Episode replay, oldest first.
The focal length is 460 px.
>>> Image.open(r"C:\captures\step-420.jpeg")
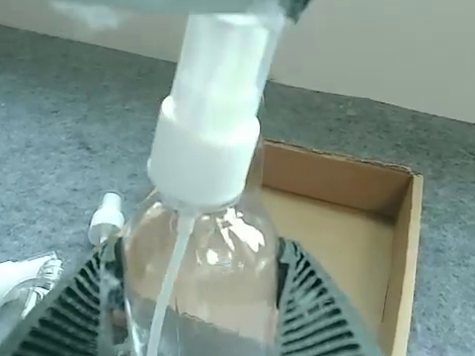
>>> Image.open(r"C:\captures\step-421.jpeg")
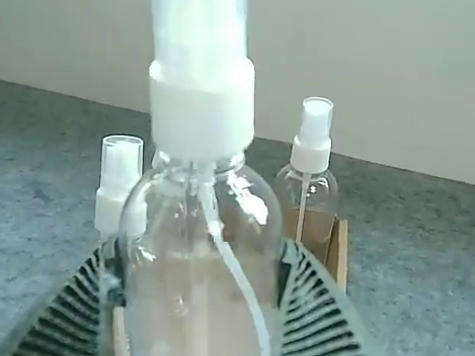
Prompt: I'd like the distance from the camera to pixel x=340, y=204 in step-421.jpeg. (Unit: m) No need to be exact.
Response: The camera is 0.42 metres from pixel x=340, y=204 in step-421.jpeg.

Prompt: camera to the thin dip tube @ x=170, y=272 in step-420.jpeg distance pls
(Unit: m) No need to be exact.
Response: That's 0.10 metres.

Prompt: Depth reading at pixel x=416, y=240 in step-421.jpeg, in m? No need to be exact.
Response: 0.39 metres, roughly.

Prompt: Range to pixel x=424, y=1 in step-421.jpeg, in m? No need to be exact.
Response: The camera is 0.40 metres from pixel x=424, y=1 in step-421.jpeg.

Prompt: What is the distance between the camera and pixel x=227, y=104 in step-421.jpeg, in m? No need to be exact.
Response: Somewhere near 0.09 metres.

